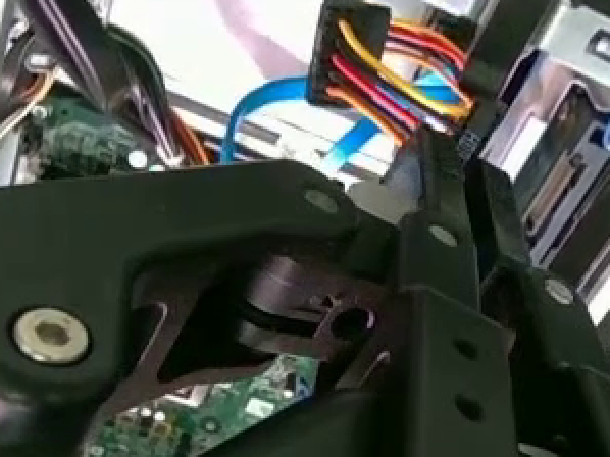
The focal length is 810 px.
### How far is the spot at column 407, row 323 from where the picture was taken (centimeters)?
I'd say 10cm.

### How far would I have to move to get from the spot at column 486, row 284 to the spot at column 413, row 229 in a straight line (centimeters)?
That's roughly 2cm.

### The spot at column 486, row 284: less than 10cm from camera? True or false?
false

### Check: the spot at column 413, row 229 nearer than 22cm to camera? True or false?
true

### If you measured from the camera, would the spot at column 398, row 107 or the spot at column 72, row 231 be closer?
That's the spot at column 72, row 231.

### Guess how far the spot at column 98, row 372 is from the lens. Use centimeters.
The depth is 7cm.

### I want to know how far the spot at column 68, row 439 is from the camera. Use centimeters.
Looks like 7cm.

